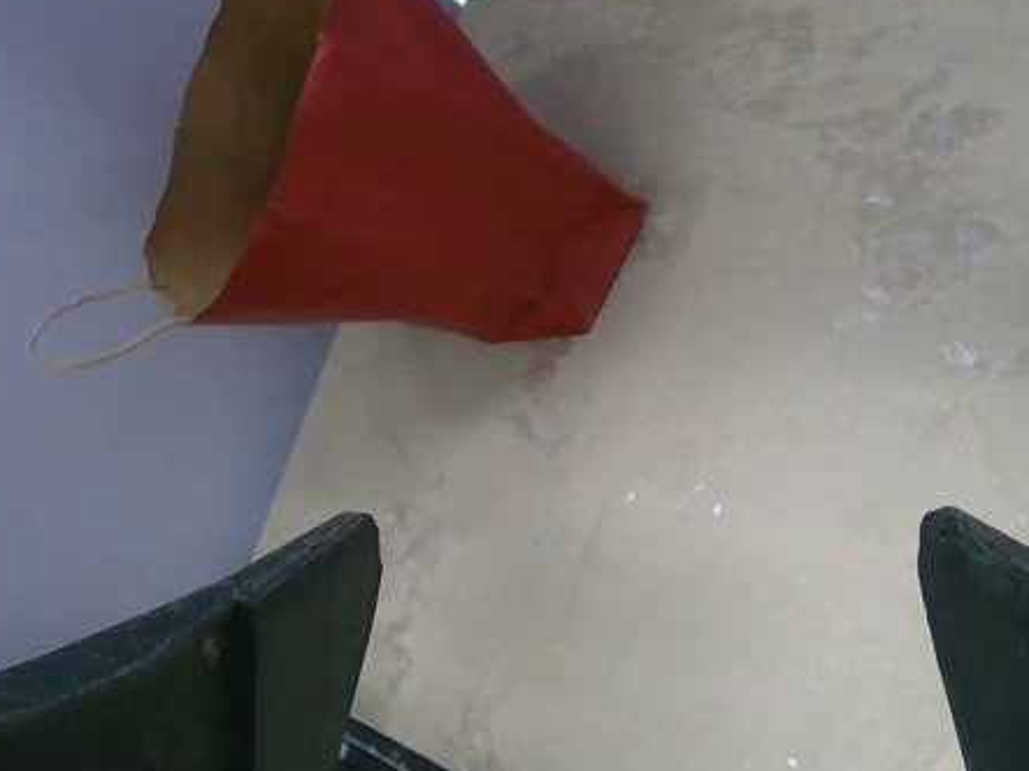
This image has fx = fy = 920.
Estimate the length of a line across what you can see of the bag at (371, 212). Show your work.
Physical size ≈ 34.2 cm
Opposite edges: (180, 113), (588, 326)
Size in pixels = √((588 − 180)² + (326 − 113)²) = 460 px
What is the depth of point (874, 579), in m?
0.53
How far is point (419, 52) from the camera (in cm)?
59.1
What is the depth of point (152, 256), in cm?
64.3
